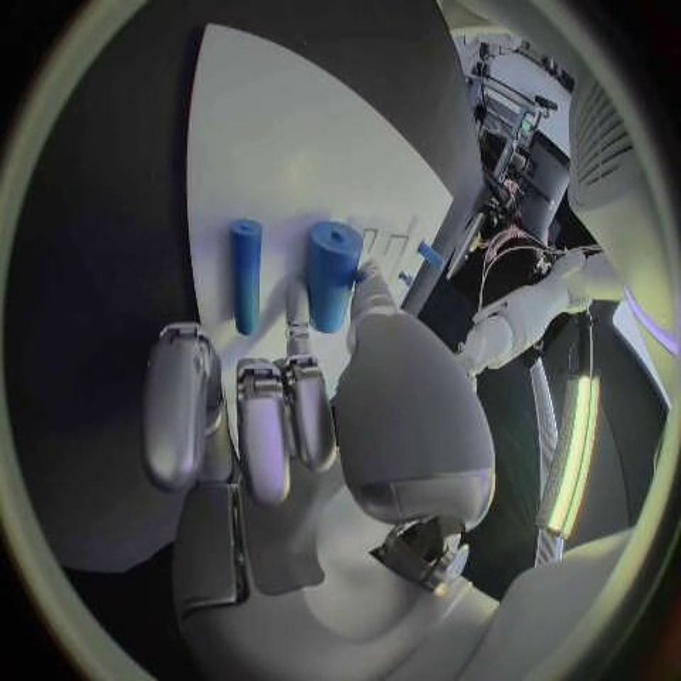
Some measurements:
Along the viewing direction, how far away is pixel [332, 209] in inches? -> 4.5
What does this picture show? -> A robot hand is reaching toward blue cylinders on a pale board, with cables and equipment in the background.
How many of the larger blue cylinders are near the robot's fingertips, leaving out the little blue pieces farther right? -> There are two larger blue cylinders near the fingertips.
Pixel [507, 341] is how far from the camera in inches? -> 11.8
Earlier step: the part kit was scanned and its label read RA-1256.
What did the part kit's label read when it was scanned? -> RA-1256
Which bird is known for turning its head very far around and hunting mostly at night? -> The owl
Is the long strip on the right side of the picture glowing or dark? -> Glowing
